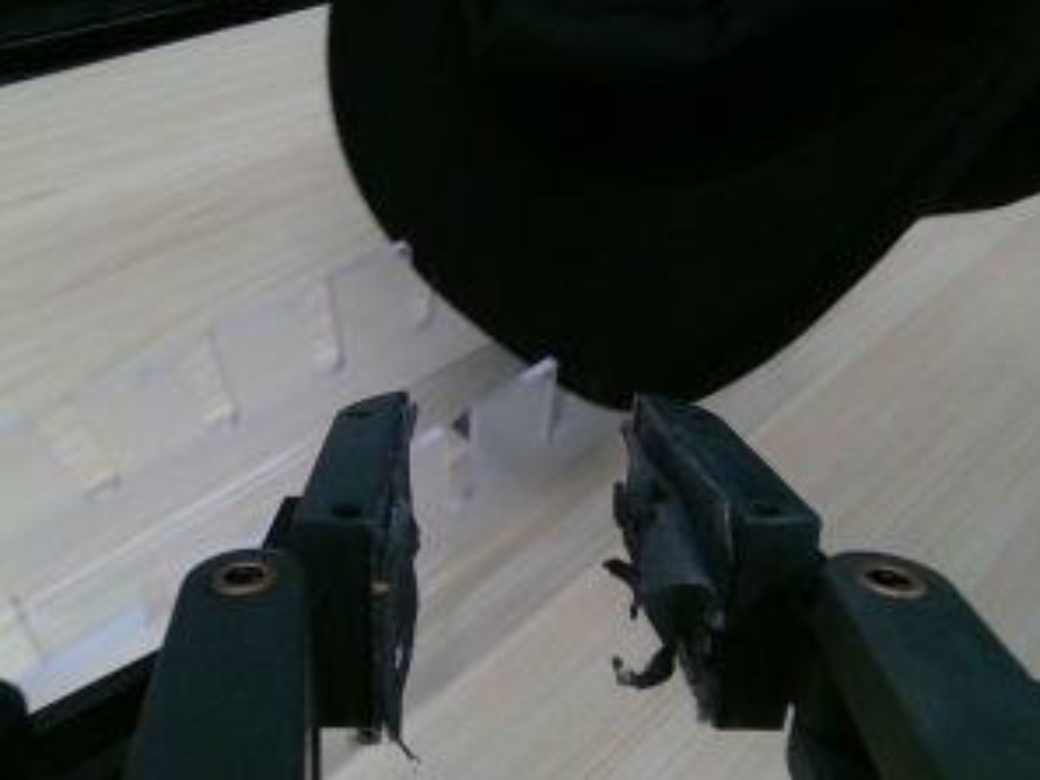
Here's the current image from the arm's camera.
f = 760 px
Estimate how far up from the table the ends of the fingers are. The drop is 12.6 cm.
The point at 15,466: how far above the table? Its height is 5.7 cm.
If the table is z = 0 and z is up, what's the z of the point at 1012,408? Its height is 0.0 cm.
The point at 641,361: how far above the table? Its height is 8.2 cm.
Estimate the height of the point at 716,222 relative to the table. It's 11.8 cm up.
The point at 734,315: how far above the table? Its height is 10.4 cm.
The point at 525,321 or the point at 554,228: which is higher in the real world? The point at 554,228 is higher.
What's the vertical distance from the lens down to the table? It's 21.6 cm up.
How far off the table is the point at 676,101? Its height is 13.9 cm.
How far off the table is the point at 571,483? Its height is 0.0 cm.
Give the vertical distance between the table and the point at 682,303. Its height is 9.9 cm.
